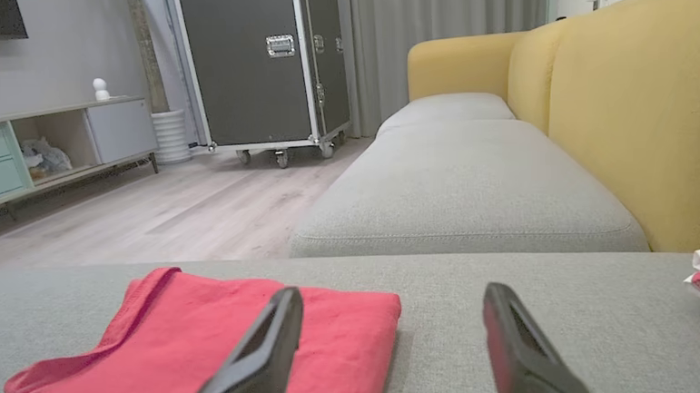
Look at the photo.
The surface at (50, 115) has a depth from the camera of 2.7 m.
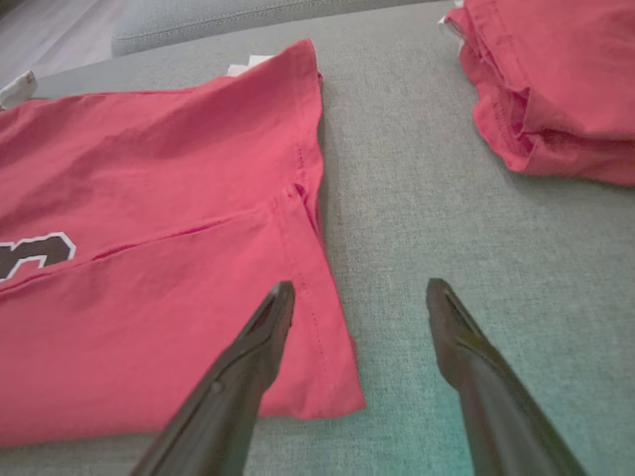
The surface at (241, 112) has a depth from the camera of 0.2 m.
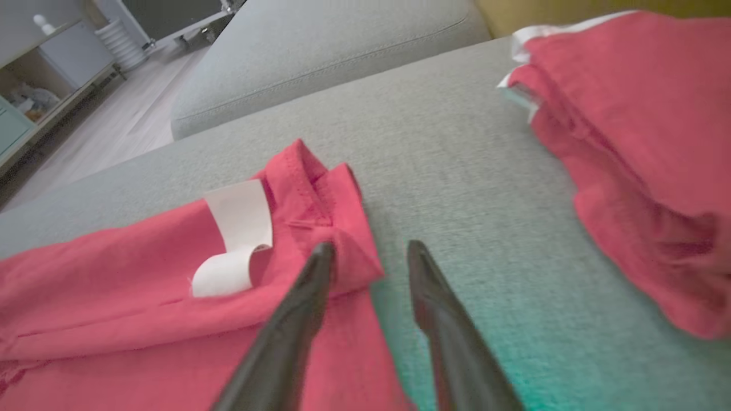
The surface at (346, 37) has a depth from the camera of 0.4 m.
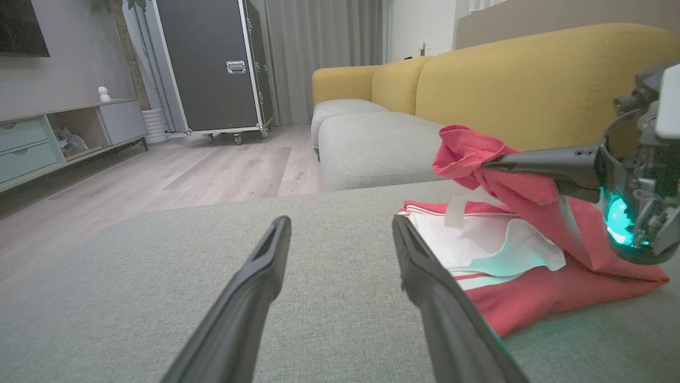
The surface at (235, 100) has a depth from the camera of 2.4 m.
